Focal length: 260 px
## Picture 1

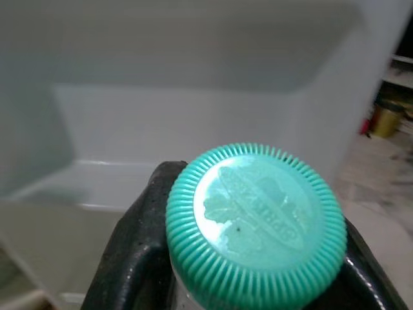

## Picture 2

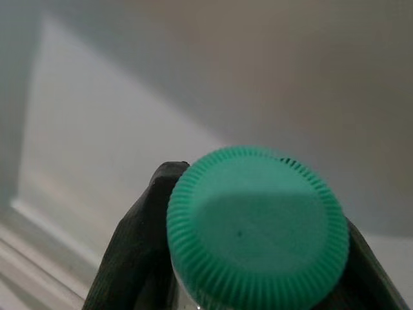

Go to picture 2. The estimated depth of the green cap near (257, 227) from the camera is 0.058 m.
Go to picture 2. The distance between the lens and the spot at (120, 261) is 0.056 m.
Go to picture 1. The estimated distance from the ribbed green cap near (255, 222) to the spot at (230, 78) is 0.177 m.
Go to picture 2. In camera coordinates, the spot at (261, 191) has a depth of 0.061 m.
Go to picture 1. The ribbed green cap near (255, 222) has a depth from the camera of 0.058 m.
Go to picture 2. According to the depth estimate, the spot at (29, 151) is 0.210 m from the camera.
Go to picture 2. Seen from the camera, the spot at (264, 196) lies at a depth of 0.060 m.
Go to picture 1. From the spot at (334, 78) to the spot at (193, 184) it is 0.173 m.
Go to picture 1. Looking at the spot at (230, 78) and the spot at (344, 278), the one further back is the spot at (230, 78).
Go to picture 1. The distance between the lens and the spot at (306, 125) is 0.230 m.
